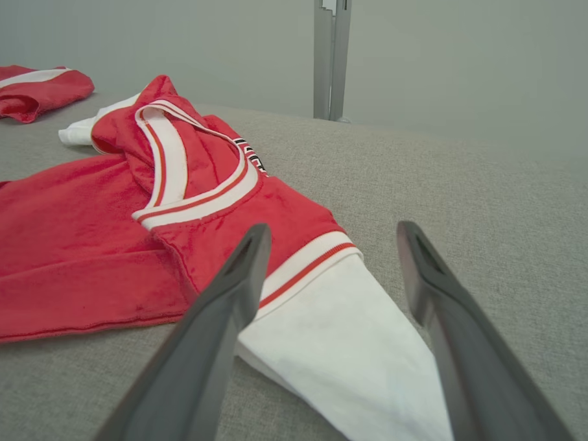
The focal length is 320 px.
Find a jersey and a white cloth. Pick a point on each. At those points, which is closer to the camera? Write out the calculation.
Jersey: pixel (86, 247), depth ~ 21.1 cm
White cloth: pixel (334, 345), depth ~ 14.7 cm
Compare the depths: 14.7 < 21.1
Closer: white cloth
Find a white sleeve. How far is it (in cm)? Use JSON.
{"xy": [75, 137], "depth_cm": 32.2}
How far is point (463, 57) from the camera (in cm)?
64.1
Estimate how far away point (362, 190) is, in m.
0.29
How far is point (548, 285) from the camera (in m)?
0.21
